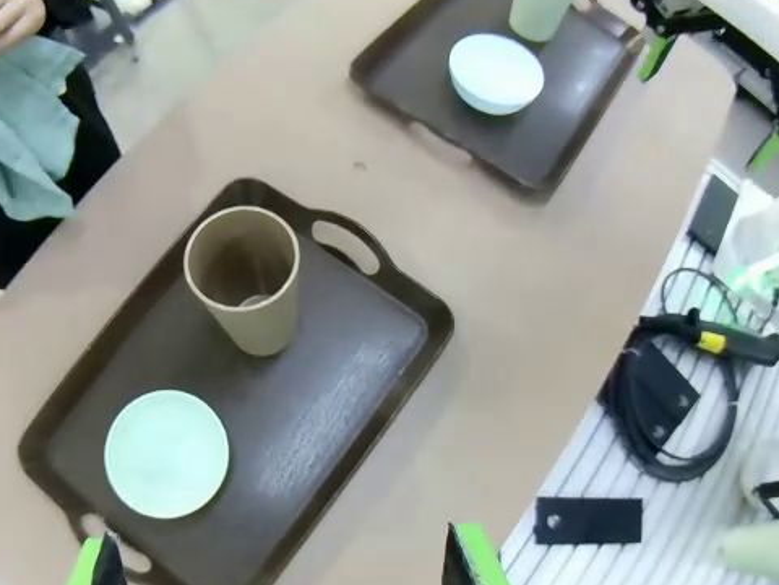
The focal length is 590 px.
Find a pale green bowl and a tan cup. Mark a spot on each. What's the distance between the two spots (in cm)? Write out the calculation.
Pale green bowl: at (166, 454), depth ≈ 53.1 cm
Tan cup: at (249, 286), depth ≈ 57.6 cm
Difference across the image ≈ 17.6 cm
Depth difference = 57.6 - 53.1 = 4.5 cm
Total distance = √(difference across the image² + depth difference²) = √(17.6² + 4.5²) = 18.2 cm
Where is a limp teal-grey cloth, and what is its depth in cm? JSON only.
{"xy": [7, 108], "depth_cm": 48.3}
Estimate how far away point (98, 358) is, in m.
0.573
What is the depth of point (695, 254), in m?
0.789
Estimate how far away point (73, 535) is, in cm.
54.5
